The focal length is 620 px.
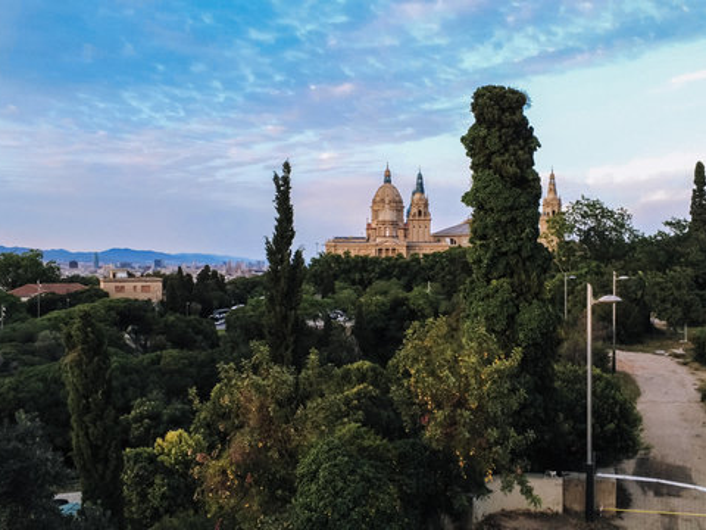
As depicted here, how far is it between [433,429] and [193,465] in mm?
5746

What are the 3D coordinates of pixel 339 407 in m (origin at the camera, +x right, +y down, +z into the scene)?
(-0.23, 2.44, 10.68)

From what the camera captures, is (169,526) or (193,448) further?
(193,448)

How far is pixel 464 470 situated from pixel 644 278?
25.7m

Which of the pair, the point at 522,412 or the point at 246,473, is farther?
the point at 522,412

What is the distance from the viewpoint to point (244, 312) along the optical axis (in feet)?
111

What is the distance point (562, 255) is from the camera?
34.1 meters

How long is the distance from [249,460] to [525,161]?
9.30 metres

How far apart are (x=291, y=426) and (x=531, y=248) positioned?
23.3 feet

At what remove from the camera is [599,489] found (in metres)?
12.1

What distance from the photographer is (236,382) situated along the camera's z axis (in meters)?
10.6

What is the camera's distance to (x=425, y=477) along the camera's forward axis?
1037 centimetres

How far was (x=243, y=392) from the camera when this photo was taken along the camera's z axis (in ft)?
33.5

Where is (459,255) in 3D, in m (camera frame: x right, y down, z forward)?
(8.48, -0.76, 48.95)

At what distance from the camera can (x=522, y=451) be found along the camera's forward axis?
1298 cm

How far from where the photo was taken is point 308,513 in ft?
28.3

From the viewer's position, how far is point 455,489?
10.6 m

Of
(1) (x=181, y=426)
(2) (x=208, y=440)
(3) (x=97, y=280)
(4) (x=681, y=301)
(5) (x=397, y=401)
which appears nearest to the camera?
(5) (x=397, y=401)

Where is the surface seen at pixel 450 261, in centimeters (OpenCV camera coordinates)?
(805, -30, 5071)

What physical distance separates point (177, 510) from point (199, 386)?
11666 millimetres

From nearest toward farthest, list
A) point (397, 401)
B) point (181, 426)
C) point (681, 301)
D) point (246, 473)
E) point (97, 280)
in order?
point (246, 473) → point (397, 401) → point (181, 426) → point (681, 301) → point (97, 280)

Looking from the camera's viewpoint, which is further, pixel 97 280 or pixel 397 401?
pixel 97 280

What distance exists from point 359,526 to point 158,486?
256 inches
